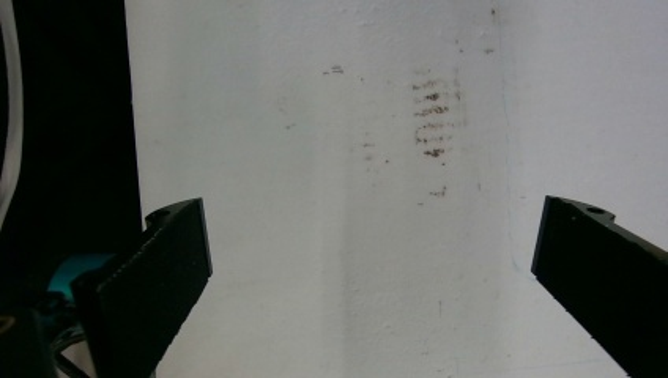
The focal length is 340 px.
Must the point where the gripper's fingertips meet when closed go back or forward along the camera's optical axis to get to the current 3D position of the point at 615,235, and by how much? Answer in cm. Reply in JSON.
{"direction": "back", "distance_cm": 4.1}

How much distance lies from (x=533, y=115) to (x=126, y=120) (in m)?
0.35

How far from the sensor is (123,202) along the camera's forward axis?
1.009 feet

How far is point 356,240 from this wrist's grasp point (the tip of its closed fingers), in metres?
0.17

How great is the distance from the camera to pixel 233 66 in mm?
270

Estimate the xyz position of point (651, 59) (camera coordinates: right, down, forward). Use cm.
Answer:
(26.9, -10.9, 28.8)

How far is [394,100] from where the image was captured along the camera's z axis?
278 mm

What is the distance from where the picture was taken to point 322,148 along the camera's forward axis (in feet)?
0.91

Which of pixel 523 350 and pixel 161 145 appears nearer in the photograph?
pixel 161 145

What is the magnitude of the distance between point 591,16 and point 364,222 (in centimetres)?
25.6

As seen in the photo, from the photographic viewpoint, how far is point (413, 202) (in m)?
0.28

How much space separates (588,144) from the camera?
28.8 centimetres

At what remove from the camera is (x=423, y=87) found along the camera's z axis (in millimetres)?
279

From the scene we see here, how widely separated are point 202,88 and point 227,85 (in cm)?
2.0

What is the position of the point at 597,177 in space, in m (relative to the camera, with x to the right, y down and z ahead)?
(0.226, -0.010, 0.290)

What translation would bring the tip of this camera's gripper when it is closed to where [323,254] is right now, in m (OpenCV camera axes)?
(-0.017, 0.047, 0.167)

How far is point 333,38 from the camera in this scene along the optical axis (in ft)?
0.90

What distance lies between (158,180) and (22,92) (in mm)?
170

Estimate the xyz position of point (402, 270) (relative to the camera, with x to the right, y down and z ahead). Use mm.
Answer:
(57, 68, 284)

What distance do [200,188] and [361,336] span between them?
0.586 feet

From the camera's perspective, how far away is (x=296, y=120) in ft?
0.90

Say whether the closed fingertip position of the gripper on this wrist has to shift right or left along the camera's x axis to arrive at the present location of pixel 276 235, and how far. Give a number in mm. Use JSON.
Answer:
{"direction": "left", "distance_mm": 55}

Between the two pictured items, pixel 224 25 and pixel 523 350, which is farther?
pixel 523 350
